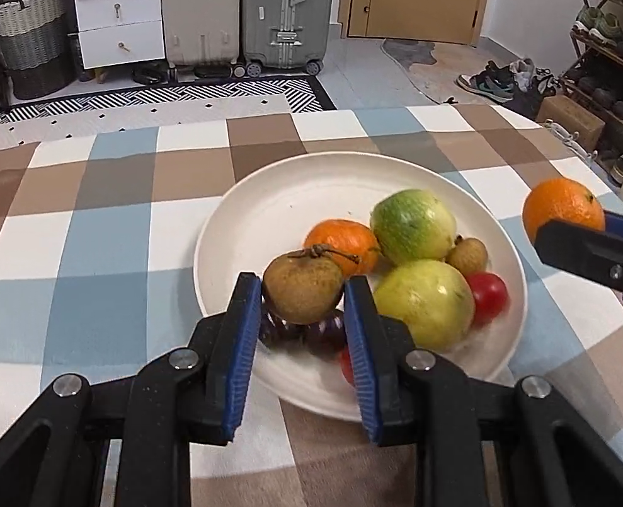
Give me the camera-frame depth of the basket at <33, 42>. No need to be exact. 1247 mm.
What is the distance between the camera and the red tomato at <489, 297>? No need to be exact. 248 mm.
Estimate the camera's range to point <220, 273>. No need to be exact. 268 mm.
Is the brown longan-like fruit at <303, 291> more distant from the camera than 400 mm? No.
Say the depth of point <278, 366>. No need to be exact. 236 mm.
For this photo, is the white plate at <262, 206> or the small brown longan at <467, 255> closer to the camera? The small brown longan.
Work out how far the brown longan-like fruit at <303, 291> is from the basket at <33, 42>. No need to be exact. 1939 mm.
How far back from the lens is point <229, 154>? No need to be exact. 383 mm.
